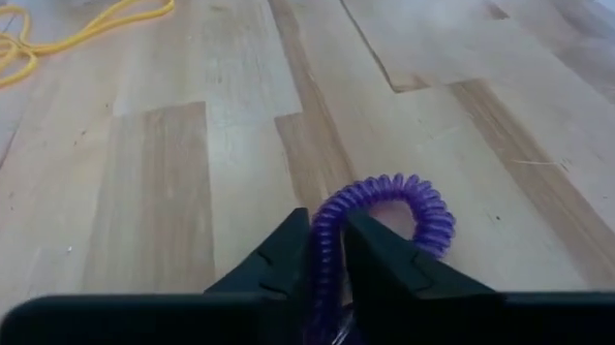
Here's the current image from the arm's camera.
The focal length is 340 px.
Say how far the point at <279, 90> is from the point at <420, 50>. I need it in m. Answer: The estimated distance from the point at <420, 50> to the point at <279, 90> is 0.087 metres.
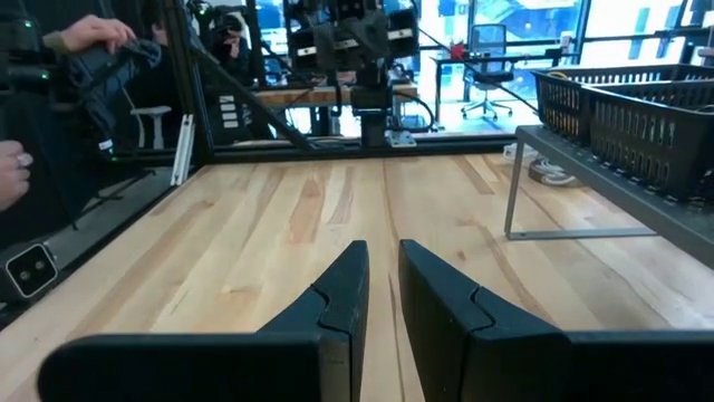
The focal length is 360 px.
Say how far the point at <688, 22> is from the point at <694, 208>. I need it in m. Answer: The estimated distance from the point at <694, 208> to the point at <688, 22> is 4.310 metres.
